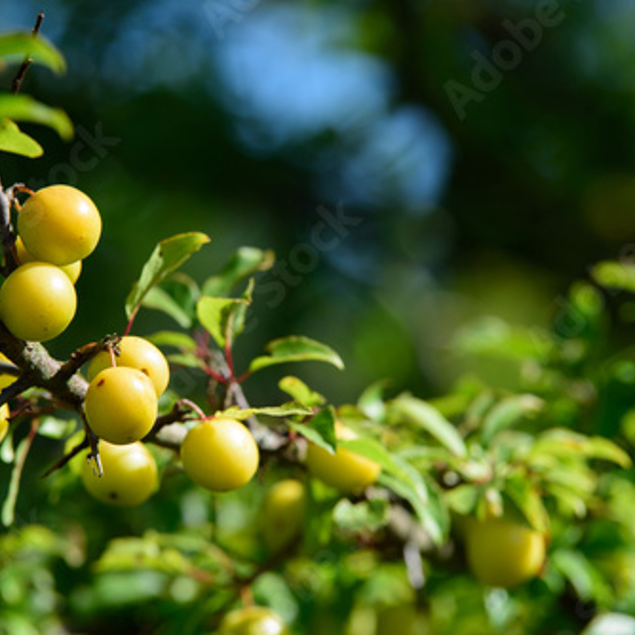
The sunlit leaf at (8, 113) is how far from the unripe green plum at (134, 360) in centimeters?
~11.9 centimeters
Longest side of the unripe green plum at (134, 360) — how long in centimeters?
~2.6 centimeters
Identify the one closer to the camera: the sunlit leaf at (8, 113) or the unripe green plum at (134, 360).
the sunlit leaf
